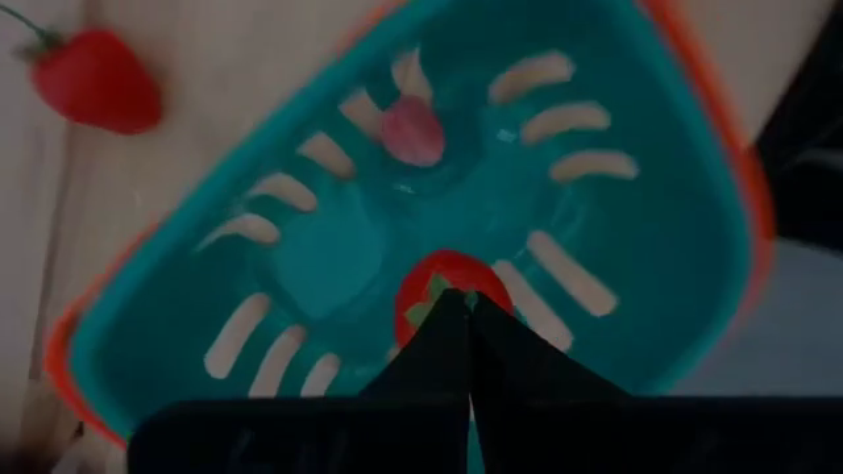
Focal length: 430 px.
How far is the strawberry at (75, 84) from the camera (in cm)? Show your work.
True size ~ 3.6 cm
Opposite edges: (67, 118), (89, 29)
Size in the image = sqrt((89 - 67)**2 + (118 - 29)**2) = 92 px
Depth = focal length * true size / size in the image = 430 * 3.6 / 92 = 16.8 cm
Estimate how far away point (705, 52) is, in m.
0.223
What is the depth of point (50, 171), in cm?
20.0
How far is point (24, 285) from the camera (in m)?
0.215
